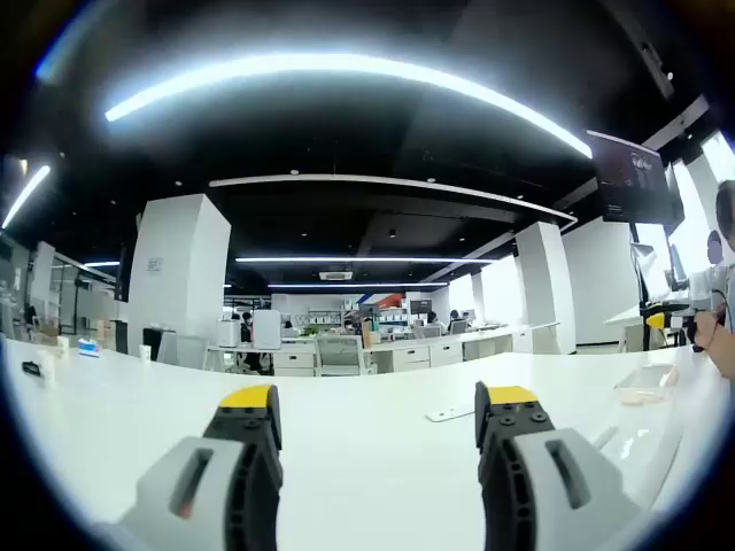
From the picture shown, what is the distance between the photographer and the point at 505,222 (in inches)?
163.73

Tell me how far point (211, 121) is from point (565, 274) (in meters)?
5.871

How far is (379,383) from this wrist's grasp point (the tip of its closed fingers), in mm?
811

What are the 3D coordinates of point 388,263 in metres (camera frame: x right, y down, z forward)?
(0.340, -0.236, 5.389)

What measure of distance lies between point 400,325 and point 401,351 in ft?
9.988

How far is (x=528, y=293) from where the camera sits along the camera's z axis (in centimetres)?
401.1

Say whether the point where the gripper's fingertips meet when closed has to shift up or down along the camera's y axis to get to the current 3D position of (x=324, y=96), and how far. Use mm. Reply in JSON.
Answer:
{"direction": "up", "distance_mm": 1644}

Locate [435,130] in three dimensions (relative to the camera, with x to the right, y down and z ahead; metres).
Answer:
(0.671, -1.546, 2.216)

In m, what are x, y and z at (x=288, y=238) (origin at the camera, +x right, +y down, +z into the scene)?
(-1.536, -0.651, 4.185)

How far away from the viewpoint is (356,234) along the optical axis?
4342 millimetres

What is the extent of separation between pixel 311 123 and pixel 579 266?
5265 millimetres

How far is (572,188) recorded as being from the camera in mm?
2974

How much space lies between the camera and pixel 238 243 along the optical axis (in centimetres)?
413.7

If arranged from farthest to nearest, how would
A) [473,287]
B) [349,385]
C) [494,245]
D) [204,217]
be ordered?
[473,287], [494,245], [204,217], [349,385]

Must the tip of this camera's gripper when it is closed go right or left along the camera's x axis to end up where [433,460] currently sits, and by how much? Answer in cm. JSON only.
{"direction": "right", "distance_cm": 9.2}

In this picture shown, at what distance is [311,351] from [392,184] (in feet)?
7.424

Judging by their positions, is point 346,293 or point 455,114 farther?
point 346,293

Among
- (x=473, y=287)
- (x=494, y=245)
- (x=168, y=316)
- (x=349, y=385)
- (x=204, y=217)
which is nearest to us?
(x=349, y=385)

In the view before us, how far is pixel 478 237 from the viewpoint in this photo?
4.883 metres

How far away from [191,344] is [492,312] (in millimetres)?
6120

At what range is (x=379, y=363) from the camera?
101.91 inches

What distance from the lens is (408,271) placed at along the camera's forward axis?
5.675 meters

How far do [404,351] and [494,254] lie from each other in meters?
4.379

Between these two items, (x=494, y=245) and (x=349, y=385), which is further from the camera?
(x=494, y=245)

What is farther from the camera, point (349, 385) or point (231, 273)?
point (231, 273)

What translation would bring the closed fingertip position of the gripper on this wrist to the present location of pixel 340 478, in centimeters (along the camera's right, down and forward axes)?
(-4.2, 22.7, 11.5)

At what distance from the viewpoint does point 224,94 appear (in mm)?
1398
